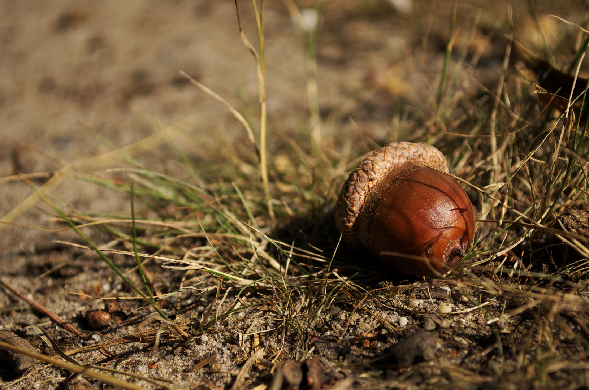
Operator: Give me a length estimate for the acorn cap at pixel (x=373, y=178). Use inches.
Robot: 0.8 in
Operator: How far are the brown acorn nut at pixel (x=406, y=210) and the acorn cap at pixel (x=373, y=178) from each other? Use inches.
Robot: 0.3 in
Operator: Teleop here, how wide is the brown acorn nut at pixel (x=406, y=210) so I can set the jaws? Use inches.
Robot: 0.8 in
